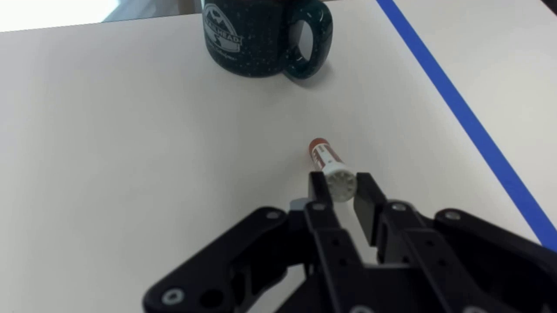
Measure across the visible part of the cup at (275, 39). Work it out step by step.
True span ≈ 11.2 cm
Endpoints: (205, 39), (331, 39)
Span in pixels = 331 − 205 = 126 px
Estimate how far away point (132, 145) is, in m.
0.26
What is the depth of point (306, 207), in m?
0.13
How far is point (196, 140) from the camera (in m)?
0.27
